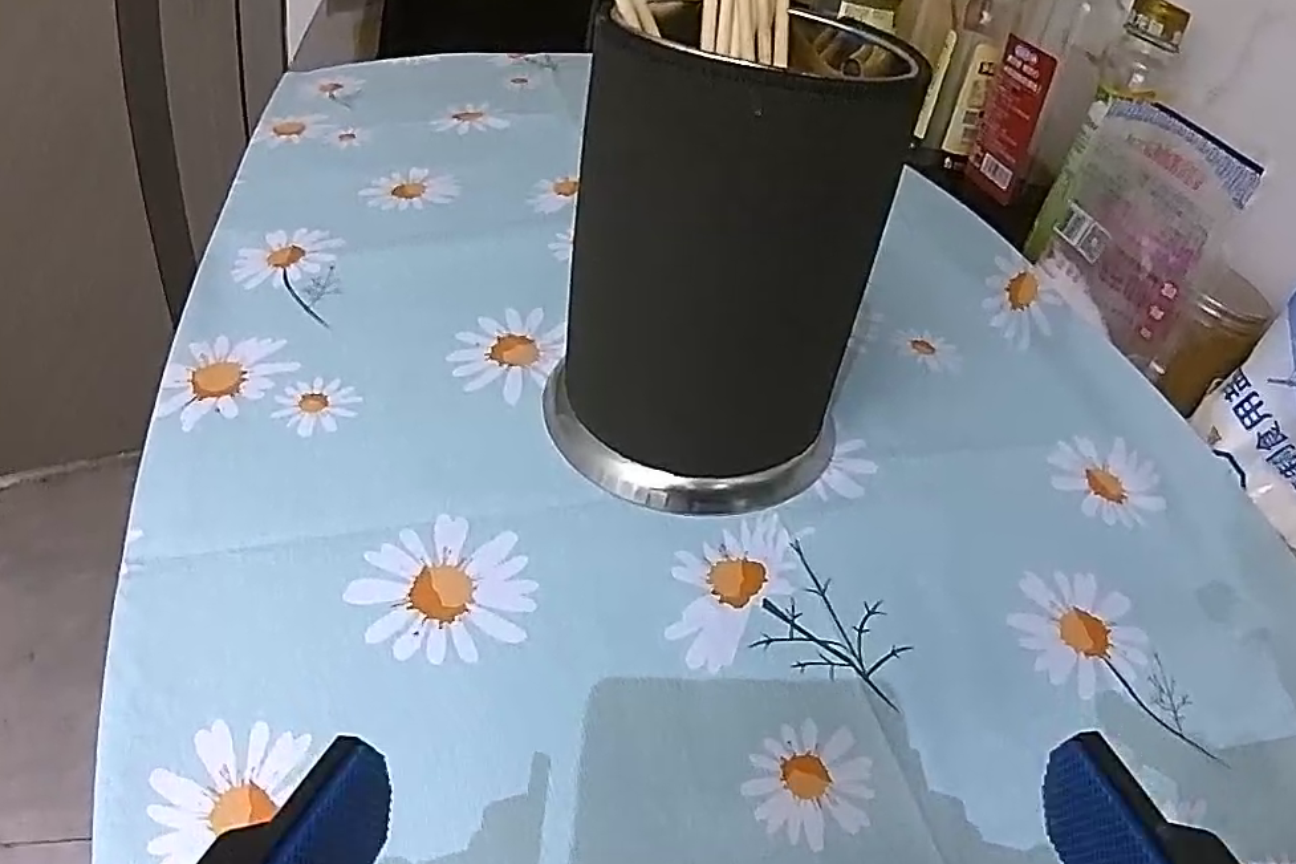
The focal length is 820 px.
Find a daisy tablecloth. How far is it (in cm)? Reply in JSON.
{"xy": [506, 716], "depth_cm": 23.1}
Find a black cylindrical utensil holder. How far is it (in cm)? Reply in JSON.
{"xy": [731, 266], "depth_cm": 23.6}
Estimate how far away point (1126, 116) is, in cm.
36.2
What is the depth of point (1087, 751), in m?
0.101
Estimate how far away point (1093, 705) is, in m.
0.267
